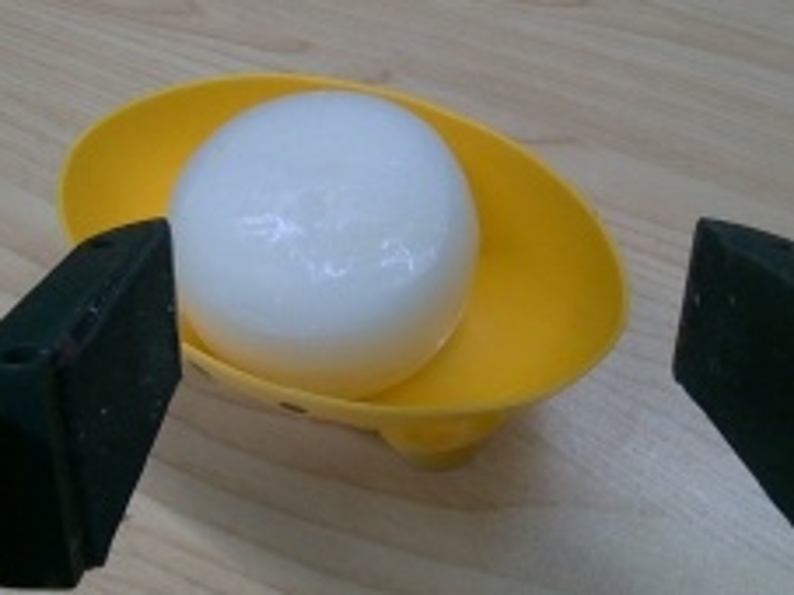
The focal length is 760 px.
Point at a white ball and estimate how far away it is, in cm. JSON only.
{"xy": [323, 208], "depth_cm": 15.2}
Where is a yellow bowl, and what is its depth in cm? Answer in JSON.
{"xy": [540, 330], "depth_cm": 16.5}
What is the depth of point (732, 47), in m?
0.25
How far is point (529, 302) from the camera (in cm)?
17.0
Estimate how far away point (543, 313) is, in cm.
16.7
